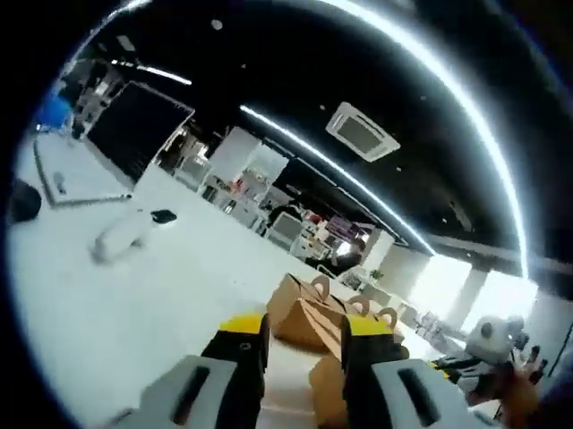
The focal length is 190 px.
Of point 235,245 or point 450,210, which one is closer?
point 235,245

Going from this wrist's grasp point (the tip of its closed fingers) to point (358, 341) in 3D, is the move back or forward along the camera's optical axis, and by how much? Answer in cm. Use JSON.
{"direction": "back", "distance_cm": 5.5}

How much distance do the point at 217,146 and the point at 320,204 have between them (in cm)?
378.9

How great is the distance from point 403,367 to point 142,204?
515 mm

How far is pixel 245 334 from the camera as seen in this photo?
0.261ft

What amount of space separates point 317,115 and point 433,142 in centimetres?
184.9

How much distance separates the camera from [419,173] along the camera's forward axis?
2464 millimetres

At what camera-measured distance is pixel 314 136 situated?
334.9 centimetres

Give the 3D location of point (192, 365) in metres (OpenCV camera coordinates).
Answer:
(-0.040, 0.050, 0.048)

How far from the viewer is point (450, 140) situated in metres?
1.495

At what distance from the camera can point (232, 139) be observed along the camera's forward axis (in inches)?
182.53

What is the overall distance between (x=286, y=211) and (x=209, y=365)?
2734 mm

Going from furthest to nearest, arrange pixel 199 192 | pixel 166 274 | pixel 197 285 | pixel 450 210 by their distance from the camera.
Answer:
1. pixel 450 210
2. pixel 199 192
3. pixel 197 285
4. pixel 166 274

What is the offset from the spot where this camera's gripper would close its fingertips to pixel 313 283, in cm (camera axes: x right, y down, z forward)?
(2.6, 4.8, 21.6)

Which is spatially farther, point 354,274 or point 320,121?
point 354,274

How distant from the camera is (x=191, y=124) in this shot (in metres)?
4.058

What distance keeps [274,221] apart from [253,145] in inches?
125.47

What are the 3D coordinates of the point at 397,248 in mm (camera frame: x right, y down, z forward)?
(3019, 573, 5355)

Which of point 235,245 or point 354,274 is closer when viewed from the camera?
point 235,245

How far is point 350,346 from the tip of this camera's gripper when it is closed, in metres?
0.061

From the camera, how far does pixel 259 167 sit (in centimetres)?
387.8

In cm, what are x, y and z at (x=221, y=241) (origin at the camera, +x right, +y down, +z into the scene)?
(-24.3, 3.4, 54.0)

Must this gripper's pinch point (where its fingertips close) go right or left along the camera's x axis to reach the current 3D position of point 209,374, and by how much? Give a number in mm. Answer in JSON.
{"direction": "left", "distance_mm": 29}

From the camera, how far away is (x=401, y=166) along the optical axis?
2.634m

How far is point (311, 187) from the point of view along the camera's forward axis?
5945mm

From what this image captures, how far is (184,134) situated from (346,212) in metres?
5.462

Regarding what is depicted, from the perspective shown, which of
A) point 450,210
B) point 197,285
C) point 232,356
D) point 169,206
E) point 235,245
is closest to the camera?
point 232,356
